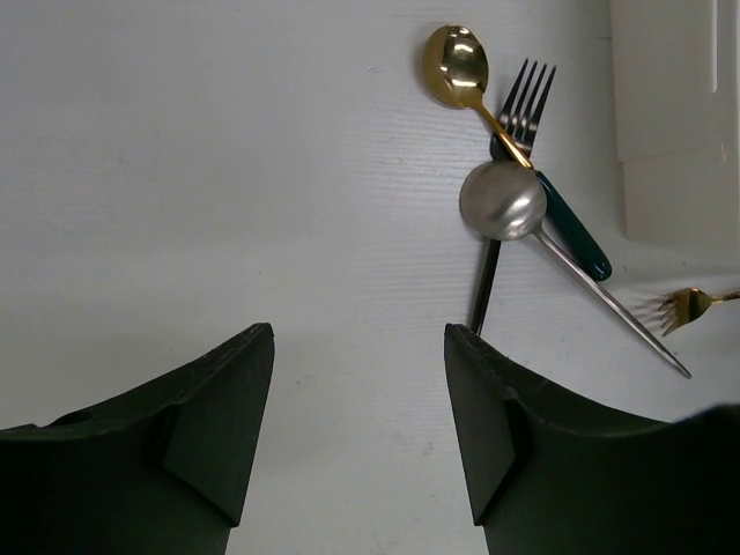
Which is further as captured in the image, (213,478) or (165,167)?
(165,167)

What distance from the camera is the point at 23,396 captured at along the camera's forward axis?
261mm

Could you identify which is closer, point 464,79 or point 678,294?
point 464,79

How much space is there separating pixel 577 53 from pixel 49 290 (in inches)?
13.74

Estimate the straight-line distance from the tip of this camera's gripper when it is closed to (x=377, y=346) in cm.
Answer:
13.8

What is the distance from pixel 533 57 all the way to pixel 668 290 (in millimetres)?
180

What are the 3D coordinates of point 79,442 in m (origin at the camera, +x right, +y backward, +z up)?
(-0.035, -0.054, -0.019)

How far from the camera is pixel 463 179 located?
28.1 cm

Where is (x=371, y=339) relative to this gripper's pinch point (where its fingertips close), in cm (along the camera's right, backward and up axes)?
(0.5, -13.4, -1.8)

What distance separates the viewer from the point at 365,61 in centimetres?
26.6

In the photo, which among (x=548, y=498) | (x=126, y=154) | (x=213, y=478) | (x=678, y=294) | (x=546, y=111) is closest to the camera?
(x=548, y=498)

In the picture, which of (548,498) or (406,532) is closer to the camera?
(548,498)

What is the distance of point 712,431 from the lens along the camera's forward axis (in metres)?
0.035

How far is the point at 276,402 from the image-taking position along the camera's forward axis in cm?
28.0

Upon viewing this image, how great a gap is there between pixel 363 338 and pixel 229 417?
0.590ft

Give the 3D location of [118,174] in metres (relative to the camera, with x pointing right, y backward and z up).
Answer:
(-0.145, -0.255, 0.063)

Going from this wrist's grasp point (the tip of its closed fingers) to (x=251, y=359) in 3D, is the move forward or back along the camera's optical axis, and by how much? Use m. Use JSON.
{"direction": "back", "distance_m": 0.025}

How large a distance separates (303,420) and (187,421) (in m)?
0.210

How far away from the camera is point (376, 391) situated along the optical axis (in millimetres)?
288

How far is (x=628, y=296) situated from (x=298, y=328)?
8.68 inches

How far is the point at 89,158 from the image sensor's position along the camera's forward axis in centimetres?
25.3

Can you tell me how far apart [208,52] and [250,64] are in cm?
2.4

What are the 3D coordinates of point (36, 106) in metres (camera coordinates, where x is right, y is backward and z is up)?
(-0.186, -0.247, 0.098)

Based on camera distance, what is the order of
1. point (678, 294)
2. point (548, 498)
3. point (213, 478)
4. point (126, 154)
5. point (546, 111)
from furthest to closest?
point (678, 294)
point (546, 111)
point (126, 154)
point (213, 478)
point (548, 498)

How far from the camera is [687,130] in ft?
0.753

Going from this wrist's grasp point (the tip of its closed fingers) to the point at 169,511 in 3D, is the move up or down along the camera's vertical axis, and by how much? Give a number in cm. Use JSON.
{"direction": "down", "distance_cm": 2.2}

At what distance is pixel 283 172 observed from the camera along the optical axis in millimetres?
267
